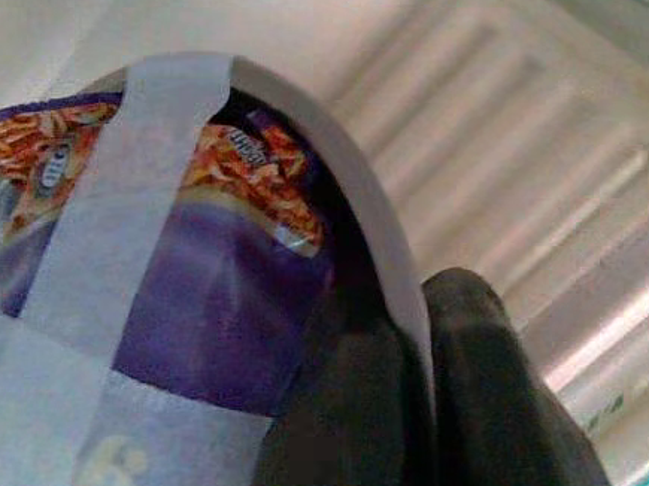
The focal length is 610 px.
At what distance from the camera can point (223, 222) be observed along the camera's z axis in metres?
0.099

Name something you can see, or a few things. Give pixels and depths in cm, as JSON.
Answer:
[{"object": "bag", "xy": [139, 361], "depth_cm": 9.3}]

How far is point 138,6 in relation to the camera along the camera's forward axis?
25.2cm

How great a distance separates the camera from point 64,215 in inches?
4.29

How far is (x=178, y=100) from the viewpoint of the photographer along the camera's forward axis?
4.47 inches

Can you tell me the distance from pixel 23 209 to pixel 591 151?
205mm

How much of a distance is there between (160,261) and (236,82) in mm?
37

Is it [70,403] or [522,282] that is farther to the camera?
[522,282]

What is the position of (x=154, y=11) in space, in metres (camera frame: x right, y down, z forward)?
(-0.070, -0.096, 0.256)

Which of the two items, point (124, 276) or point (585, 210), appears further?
point (585, 210)

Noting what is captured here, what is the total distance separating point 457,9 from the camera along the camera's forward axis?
294 millimetres

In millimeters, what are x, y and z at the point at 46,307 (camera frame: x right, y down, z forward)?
(-45, 11, 101)

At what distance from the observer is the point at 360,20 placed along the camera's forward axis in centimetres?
30.3

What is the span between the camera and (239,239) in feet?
0.324

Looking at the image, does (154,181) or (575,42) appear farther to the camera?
(575,42)

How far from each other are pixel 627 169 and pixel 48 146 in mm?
201

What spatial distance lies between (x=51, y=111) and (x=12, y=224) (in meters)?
0.024

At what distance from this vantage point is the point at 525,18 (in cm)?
27.1
